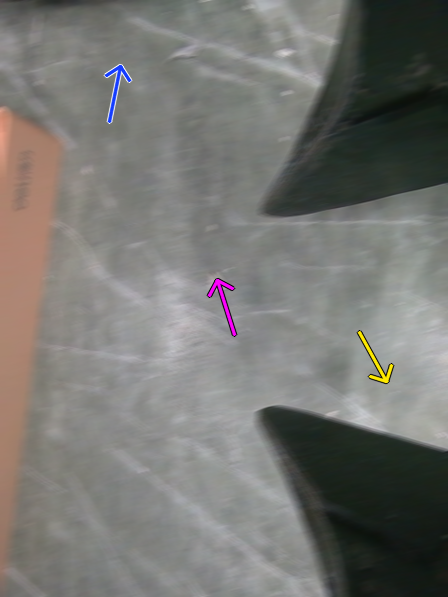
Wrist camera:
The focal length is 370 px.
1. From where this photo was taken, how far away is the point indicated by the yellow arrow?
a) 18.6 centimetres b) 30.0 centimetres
a
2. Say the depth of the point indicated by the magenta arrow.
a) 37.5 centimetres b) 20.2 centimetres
b
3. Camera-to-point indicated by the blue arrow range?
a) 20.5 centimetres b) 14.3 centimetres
a
